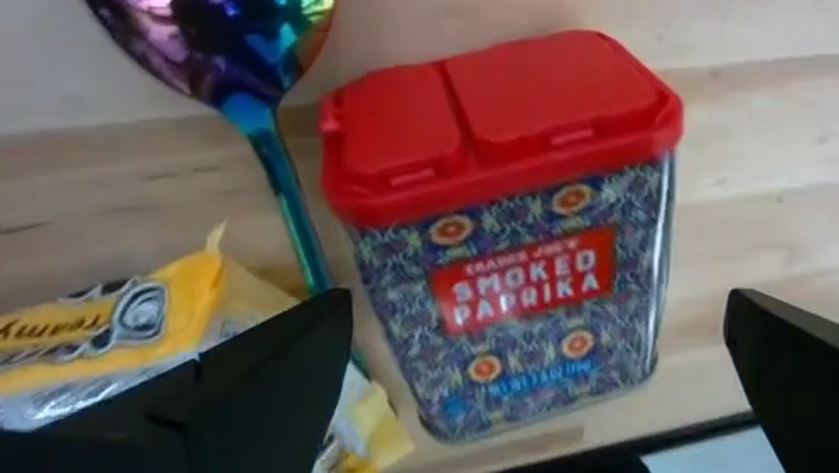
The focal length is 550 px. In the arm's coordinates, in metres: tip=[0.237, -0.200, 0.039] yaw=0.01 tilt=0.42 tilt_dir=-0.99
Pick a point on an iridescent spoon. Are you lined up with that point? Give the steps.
Iridescent spoon: pixel (220, 7)
Where the gripper would land: (537, 292)
Error right in the picture ≈ -0.049 m
Error up in the picture ≈ 0.053 m
Picture right, in the arm's axes = (cos(yaw), sin(yaw)) = (cos(0.01), sin(0.01)) = (1.000, 0.010)
Picture up, in the arm's axes = (-sin(yaw), cos(yaw)) = (-0.010, 1.000)
Move = error right × picture right + error up × picture up = -0.049 × (1.000, 0.010) + 0.053 × (-0.010, 1.000) = (-0.050, 0.053) m
Target = tip + move = (0.237, -0.200) + (-0.050, 0.053) = (0.187, -0.147) m
Length of the move = √((-0.050)² + 0.053²) = 0.073 m
Lined up (within 0.02 m)? 0.073 ≥ 0.02, so no
